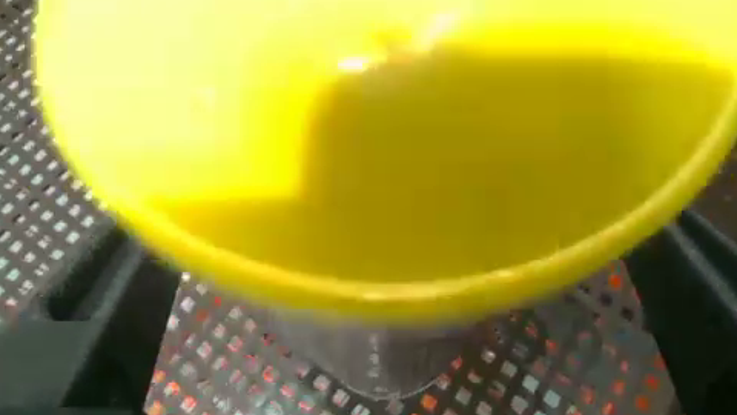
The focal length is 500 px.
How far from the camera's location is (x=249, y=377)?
232mm

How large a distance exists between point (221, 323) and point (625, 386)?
18.3cm

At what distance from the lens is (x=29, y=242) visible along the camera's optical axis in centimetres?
25.3

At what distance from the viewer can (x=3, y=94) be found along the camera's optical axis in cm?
28.1

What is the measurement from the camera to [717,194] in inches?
9.56

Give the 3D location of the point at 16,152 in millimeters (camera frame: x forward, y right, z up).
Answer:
(270, -190, 29)

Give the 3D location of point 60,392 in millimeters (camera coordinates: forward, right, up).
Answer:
(69, -42, -25)

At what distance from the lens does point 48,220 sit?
25.7 cm

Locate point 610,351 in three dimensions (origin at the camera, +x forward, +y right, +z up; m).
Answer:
(0.227, 0.108, -0.064)

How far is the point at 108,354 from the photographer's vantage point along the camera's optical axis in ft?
0.264

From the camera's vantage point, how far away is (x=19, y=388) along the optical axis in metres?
0.069

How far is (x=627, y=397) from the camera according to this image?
22.1 centimetres

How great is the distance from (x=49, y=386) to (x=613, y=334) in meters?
0.223

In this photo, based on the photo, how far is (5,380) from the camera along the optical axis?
0.229 feet
